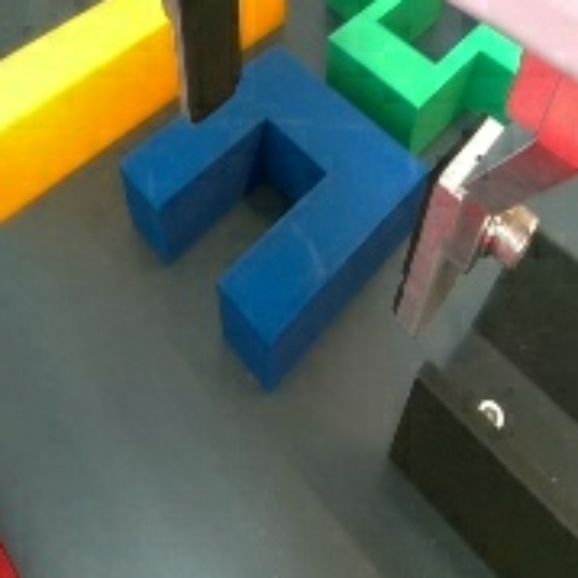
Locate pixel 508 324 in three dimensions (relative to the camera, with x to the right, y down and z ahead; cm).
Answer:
(9.1, 1.1, 21.1)

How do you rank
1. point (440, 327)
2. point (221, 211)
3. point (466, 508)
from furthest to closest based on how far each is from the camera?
point (221, 211)
point (440, 327)
point (466, 508)

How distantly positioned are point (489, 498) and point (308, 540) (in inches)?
2.50

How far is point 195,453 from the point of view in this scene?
19.7 centimetres

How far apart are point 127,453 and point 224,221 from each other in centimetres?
9.8

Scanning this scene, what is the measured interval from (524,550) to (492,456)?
3.0cm

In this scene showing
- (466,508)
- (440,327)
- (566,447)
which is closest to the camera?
(466,508)

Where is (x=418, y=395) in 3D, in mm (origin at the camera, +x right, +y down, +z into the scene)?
(42, 26, 164)

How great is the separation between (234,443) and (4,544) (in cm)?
8.7

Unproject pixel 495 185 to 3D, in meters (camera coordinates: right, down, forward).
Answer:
(0.043, -0.016, 0.107)

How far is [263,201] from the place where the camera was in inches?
10.18

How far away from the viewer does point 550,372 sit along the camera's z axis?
204mm

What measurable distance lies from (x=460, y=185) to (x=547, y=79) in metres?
0.03

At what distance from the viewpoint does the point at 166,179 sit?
8.75 inches

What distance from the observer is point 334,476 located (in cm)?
19.5

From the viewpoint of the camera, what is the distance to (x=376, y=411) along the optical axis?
208 mm

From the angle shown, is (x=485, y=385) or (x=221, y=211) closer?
(x=485, y=385)

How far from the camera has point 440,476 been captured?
0.18 metres

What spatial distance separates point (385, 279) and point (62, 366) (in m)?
0.15

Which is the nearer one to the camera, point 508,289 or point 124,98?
point 508,289

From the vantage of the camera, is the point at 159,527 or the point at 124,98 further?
the point at 124,98

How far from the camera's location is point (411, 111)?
0.827 feet

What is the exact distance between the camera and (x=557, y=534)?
0.475 ft
